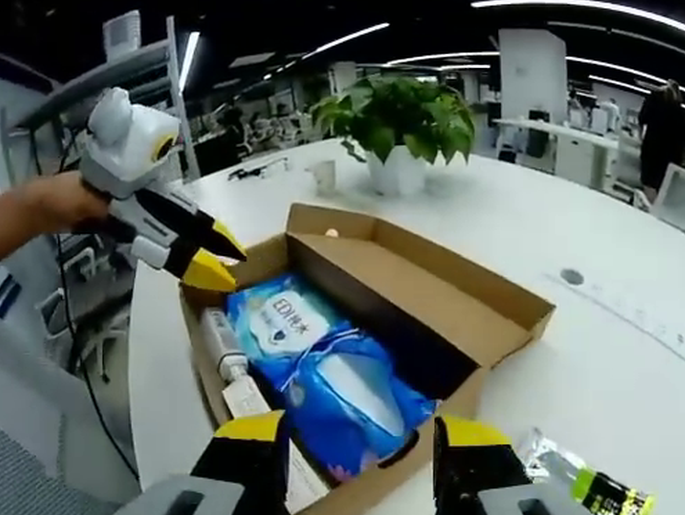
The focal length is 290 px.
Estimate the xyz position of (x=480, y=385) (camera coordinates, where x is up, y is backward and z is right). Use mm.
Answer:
(-82, -162, 89)

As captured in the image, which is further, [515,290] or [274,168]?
[274,168]

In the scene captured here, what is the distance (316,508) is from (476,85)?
6.444 m

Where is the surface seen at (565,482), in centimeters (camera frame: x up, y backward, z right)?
(-17.4, -12.6, 17.4)

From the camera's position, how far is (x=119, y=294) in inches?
67.26

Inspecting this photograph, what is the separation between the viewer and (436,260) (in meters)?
0.363

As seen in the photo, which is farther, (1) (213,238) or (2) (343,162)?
(2) (343,162)

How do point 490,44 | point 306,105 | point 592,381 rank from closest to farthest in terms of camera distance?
point 592,381 < point 490,44 < point 306,105

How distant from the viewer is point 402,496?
161 millimetres

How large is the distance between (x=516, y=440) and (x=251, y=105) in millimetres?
6874

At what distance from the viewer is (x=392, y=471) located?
135 mm

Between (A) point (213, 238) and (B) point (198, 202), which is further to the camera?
(B) point (198, 202)

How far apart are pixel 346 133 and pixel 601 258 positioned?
578mm

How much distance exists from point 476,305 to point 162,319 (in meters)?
0.452

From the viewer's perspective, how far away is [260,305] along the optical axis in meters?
0.347

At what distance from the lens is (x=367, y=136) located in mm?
581

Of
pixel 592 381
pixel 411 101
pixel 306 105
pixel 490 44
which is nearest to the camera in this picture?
pixel 592 381

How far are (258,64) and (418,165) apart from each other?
6520mm

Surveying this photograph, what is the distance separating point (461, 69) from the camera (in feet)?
15.726

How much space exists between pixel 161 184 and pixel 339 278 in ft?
0.660

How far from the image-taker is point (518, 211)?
0.554 m

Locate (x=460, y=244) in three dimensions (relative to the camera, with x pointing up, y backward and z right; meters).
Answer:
(0.024, -0.459, 0.194)

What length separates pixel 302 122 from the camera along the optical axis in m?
5.402
